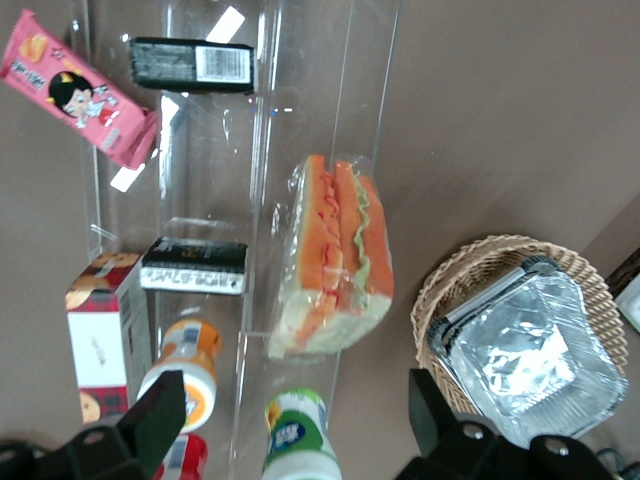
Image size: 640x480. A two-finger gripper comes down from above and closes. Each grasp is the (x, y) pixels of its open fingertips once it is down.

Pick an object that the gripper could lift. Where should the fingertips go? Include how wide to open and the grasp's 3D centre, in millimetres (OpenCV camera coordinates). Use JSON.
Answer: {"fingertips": [[201, 28], [205, 109]], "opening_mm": 52, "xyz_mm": [-83, -117, 262]}

